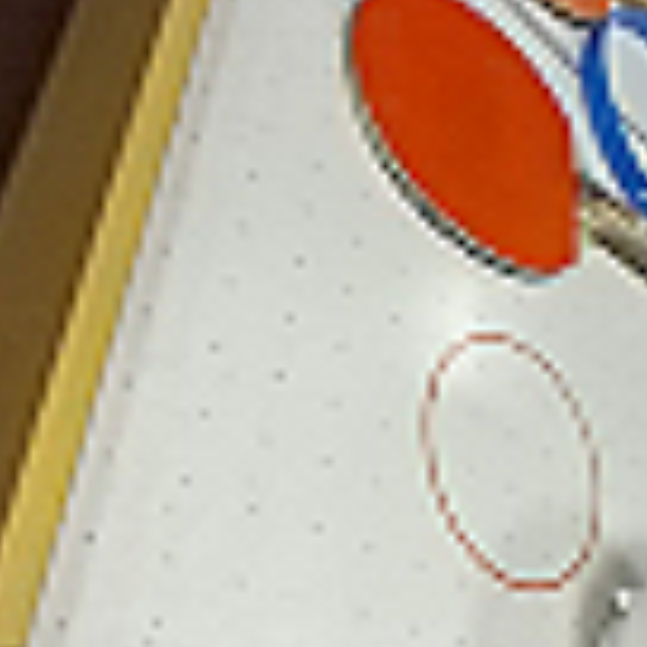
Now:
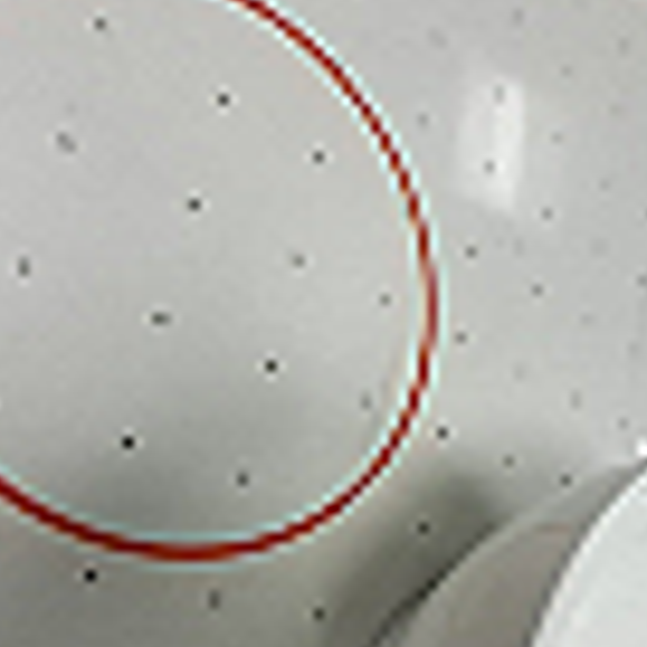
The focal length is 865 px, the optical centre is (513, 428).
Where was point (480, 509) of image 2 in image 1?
[628, 571]
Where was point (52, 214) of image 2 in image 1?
[471, 445]
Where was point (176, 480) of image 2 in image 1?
[519, 555]
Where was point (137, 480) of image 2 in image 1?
[508, 554]
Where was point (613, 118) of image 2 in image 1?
out of view
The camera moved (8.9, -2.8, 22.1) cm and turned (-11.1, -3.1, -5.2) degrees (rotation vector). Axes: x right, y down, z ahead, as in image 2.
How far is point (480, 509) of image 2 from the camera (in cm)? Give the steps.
In image 1: (628, 571)
Lens distortion: small
With the camera's turn undone = (628, 571) rotated by (11.1, 3.1, 5.2) degrees = (668, 415)
Parallax in x = 668 - 480 = 188 px
Pixels from centre = 668 - 513 = 155 px
Depth = (focal length * move right - pixels from centre * move ahead) / parallax = (865 * 8.9 - 155 * 22.1) / 188 = (7698.5 - 3425.5) / 188 = 4273 / 188 = 22.7 cm
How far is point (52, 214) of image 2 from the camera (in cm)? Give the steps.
In image 1: (471, 445)
Lens distortion: small
With the camera's turn undone = (471, 445) rotated by (11.1, 3.1, 5.2) degrees = (524, 274)
Parallax in x = 524 - 52 = 472 px
Pixels from centre = 524 - 513 = 11 px
Depth = (focal length * move right - pixels from centre * move ahead) / parallax = (865 * 8.9 - 11 * 22.1) / 472 = (7698.5 - 243.1) / 472 = 7455.4 / 472 = 15.8 cm
